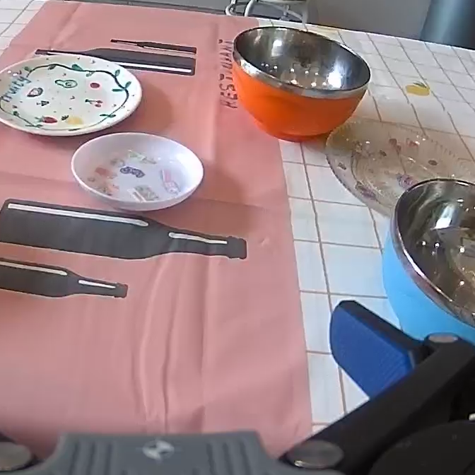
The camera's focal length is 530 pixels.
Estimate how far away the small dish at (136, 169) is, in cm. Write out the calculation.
True size ~ 9.9 cm
Edge pixels: (71, 172), (203, 172)
Size in pixels = 203 - 71 = 132 px
Distance from the camera = focal length * true size / size in pixels = 530 * 9.9 / 132 = 39.8 cm
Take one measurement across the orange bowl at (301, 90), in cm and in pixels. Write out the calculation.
True size ~ 11.4 cm
Edge pixels: (231, 69), (360, 101)
Size in pixels = sqrt((360 - 231)**2 + (101 - 69)**2) = 133 px
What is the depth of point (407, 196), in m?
0.300
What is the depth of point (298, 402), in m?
0.270
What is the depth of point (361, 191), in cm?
42.7
